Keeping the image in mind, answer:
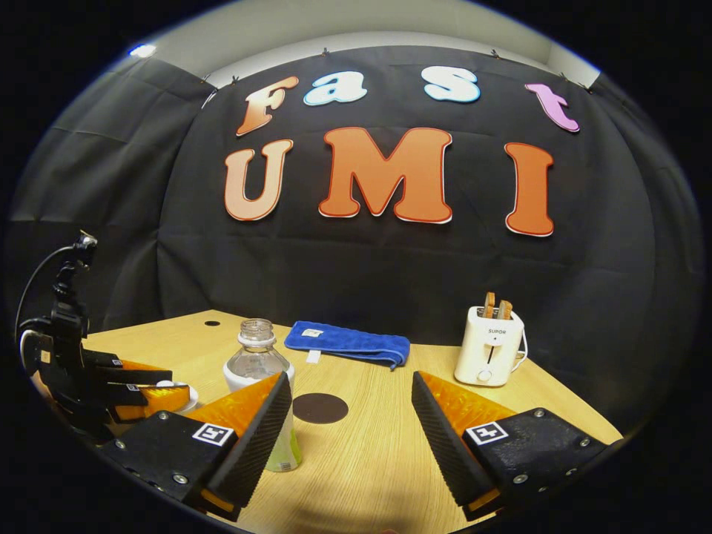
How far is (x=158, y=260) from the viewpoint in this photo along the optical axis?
814 millimetres

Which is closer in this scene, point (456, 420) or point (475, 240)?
point (456, 420)

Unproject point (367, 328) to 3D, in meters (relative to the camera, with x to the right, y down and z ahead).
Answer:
(0.034, 0.198, 0.655)

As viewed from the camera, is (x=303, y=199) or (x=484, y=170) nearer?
(x=484, y=170)

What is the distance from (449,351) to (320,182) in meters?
0.66

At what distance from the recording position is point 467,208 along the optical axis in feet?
1.75

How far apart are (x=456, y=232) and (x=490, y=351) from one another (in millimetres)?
330

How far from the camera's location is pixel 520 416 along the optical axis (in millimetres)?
61

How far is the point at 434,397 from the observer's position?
102 mm

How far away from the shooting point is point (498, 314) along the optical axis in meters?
0.45

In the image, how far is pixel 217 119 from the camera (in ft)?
2.53

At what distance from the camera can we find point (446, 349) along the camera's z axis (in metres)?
0.60

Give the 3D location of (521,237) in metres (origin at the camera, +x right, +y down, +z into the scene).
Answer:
(0.422, -0.088, 0.495)

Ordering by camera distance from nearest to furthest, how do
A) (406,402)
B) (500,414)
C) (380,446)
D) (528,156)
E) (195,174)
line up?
(500,414), (380,446), (406,402), (528,156), (195,174)

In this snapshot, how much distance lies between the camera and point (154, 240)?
77.7 cm

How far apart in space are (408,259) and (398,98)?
577 millimetres

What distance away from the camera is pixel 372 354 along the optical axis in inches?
21.03

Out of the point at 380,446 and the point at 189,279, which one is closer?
the point at 380,446

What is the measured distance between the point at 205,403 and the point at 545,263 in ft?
2.70

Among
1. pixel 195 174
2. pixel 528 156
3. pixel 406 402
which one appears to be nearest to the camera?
pixel 406 402

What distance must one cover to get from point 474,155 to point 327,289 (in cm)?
59.4

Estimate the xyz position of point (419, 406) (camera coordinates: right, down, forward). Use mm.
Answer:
(38, 93, 114)

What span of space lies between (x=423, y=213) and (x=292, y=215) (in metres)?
0.37
